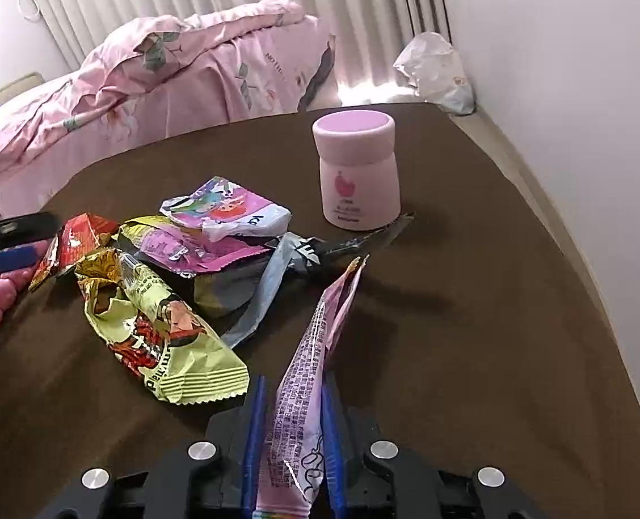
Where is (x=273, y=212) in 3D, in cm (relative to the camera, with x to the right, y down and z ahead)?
(-2.9, -3.0, 21.8)

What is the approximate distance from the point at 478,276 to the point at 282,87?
2.234 feet

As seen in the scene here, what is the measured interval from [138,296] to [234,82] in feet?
1.598

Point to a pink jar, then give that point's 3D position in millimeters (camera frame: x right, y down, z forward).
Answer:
(356, 171), at (21, -51, 198)

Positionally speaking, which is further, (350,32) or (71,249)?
(350,32)

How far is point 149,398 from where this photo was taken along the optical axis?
141mm

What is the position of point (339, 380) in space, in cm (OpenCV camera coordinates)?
(0.9, 5.1, 14.1)

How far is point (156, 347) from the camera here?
0.480 feet

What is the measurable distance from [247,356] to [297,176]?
177 mm

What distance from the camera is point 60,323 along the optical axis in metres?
0.192

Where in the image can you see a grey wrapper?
(268, 279)

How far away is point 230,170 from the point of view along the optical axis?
1.053 feet

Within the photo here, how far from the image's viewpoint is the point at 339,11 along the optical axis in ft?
5.675

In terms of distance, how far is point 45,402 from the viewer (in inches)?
5.61

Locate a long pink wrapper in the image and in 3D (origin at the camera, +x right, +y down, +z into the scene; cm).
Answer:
(310, 370), at (-0.3, 4.0, 12.2)

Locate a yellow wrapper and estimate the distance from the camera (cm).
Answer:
(165, 336), 14.4 cm

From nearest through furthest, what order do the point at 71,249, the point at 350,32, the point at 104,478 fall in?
the point at 104,478
the point at 71,249
the point at 350,32

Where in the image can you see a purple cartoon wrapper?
(228,211)

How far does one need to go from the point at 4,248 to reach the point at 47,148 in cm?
58.6

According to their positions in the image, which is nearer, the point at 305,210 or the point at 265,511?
the point at 265,511

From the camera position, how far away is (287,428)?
10.3cm

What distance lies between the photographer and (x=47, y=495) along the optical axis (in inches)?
3.88
